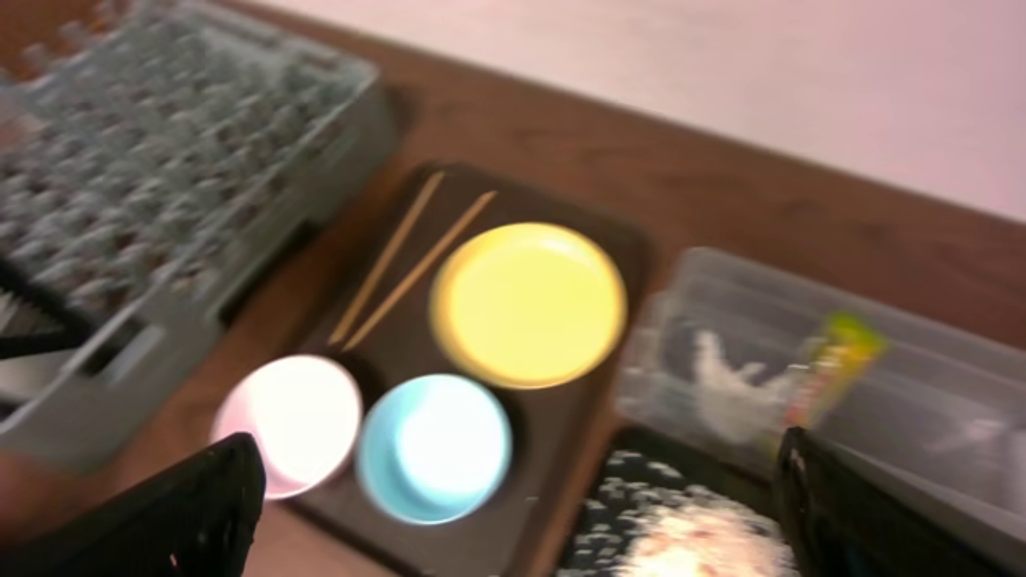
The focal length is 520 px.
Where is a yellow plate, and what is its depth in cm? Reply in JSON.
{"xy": [529, 297], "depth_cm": 53.9}
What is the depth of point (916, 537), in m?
0.061
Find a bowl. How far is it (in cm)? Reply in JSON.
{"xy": [436, 441], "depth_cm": 46.8}
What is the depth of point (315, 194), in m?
0.568
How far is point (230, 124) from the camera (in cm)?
65.9
